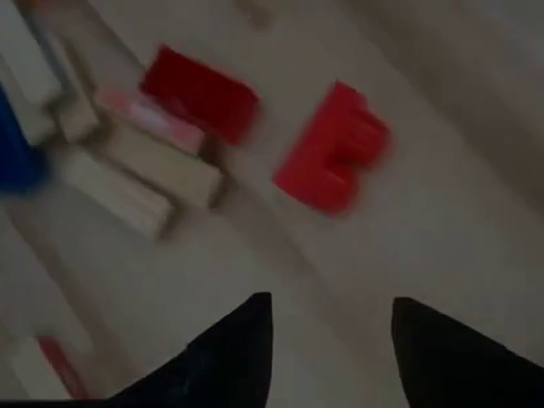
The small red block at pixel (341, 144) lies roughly 13.1 cm from the fingertips.
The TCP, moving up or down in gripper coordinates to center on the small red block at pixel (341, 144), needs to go 2.3 cm up.
